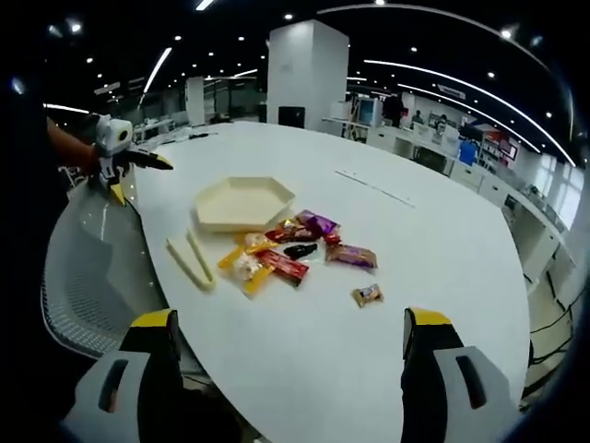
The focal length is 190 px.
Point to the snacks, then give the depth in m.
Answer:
(295, 252), 0.306 m

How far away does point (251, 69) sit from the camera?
14.607ft

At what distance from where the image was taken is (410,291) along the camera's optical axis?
0.251 metres

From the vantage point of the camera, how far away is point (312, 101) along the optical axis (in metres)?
2.586

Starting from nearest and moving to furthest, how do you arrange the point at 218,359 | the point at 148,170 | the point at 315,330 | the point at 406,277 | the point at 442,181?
the point at 218,359
the point at 315,330
the point at 406,277
the point at 148,170
the point at 442,181

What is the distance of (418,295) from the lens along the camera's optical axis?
0.794 ft

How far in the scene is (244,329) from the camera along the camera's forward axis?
20.4 centimetres

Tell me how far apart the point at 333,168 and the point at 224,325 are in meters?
0.604

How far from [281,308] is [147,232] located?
324 millimetres

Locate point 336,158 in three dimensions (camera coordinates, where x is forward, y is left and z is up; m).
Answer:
(0.769, -0.188, 0.286)

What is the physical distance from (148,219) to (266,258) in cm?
31.9

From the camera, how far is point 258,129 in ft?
4.393

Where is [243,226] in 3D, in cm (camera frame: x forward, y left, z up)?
(32.2, 8.0, 0.0)

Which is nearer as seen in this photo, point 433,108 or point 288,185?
point 288,185

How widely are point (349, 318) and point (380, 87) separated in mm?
7078

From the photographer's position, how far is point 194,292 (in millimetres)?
240

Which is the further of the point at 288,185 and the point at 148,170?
the point at 148,170

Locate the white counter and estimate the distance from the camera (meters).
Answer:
(432,250), 0.327 meters

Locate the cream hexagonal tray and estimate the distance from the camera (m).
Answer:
(241,200), 0.435 m

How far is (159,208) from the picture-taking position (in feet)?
1.349
